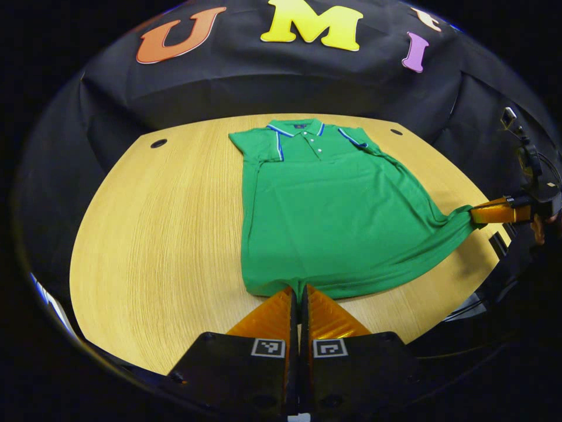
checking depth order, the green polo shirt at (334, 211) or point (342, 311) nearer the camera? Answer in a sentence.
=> Point (342, 311) sits closer.
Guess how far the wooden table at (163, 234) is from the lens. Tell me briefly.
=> 231 mm, roughly.
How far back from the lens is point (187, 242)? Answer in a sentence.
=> I'd say 224 mm.
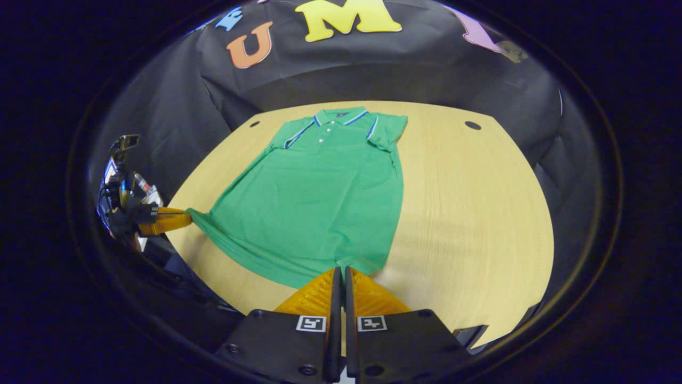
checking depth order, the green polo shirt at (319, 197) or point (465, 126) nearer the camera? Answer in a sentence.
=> The green polo shirt at (319, 197) sits closer.
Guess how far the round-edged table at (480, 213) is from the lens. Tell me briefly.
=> 215 mm, roughly.
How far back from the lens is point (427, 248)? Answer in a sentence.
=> I'd say 207 mm.
